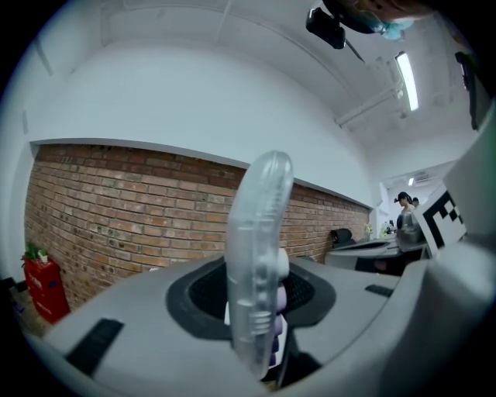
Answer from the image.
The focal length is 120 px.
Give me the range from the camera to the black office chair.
about 1033 mm
